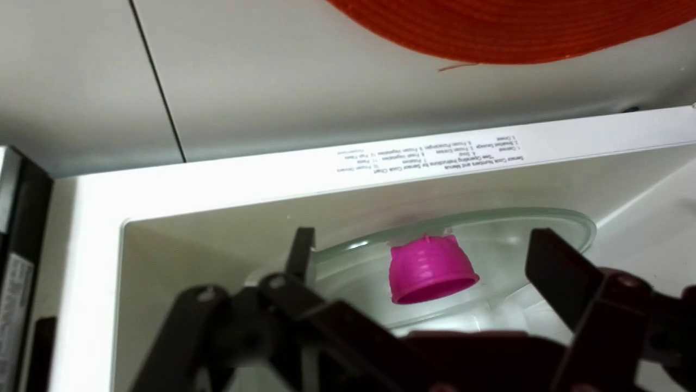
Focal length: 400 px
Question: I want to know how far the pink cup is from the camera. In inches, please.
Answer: 9.8 inches.

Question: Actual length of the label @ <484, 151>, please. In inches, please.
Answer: 4.7 inches.

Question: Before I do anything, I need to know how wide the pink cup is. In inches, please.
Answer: 2.1 inches.

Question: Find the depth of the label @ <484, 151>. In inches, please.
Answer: 10.0 inches.

